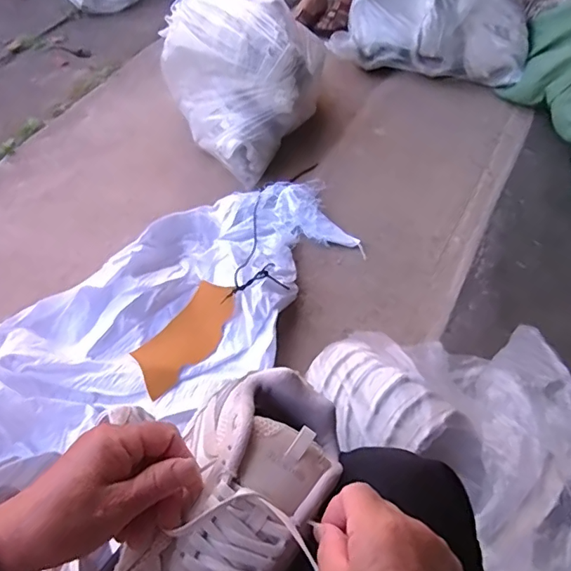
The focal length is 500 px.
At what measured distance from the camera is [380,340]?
2.500ft

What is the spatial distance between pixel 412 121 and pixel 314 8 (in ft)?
2.007

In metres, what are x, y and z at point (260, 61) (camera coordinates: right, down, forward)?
(-0.056, -0.503, 1.135)

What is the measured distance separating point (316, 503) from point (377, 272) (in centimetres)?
73.7

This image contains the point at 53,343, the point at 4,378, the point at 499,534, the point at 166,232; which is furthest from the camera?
the point at 166,232

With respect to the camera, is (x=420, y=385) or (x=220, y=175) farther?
(x=220, y=175)

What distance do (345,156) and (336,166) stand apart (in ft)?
0.157

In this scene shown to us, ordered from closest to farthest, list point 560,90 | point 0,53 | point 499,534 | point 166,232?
point 499,534 < point 166,232 < point 560,90 < point 0,53

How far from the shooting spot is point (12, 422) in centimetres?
81.2

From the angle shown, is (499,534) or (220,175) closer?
(499,534)

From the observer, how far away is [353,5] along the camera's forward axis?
5.186ft

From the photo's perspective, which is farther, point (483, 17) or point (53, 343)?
point (483, 17)

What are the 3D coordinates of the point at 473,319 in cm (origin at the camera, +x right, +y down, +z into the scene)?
(35.1, 6.5, 95.1)

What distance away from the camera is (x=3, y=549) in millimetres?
264

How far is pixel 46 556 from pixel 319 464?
0.180 m

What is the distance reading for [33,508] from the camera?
0.920 ft

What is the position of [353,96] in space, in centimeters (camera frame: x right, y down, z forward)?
(21.4, -59.6, 160.3)

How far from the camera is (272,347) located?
34.33 inches

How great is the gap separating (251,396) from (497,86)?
1.345 meters

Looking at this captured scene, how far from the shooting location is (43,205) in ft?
4.051

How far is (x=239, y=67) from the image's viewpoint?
1.164 m

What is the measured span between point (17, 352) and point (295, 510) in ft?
2.386

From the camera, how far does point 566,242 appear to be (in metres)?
1.063
